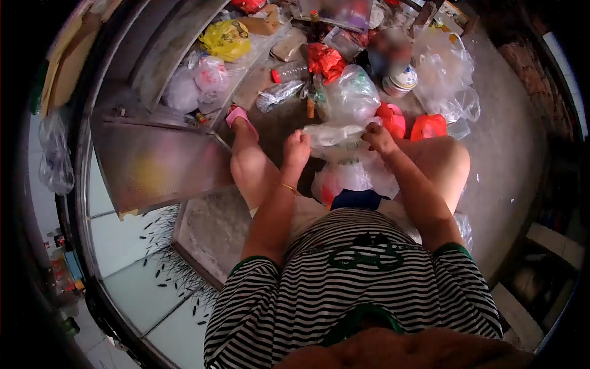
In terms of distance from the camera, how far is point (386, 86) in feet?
2.331

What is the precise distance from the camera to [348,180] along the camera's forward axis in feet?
2.366

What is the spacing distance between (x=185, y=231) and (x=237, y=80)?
0.940 meters

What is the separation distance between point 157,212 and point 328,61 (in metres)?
1.031

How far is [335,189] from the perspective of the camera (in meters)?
0.731

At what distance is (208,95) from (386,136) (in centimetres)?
78.3

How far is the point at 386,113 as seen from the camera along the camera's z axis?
27.37 inches

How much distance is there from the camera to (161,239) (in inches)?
31.69

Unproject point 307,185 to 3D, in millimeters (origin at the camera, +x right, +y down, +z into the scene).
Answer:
(8, 7, 807)

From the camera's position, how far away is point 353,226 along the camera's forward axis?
365mm

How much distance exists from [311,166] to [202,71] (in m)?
0.639

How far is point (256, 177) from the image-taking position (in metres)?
0.466

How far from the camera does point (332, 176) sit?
0.736 m

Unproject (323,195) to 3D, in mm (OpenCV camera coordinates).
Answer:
(72, 44, 739)

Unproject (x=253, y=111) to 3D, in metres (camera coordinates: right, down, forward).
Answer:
(-0.253, -0.355, 0.854)

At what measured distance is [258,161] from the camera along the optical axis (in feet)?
1.584
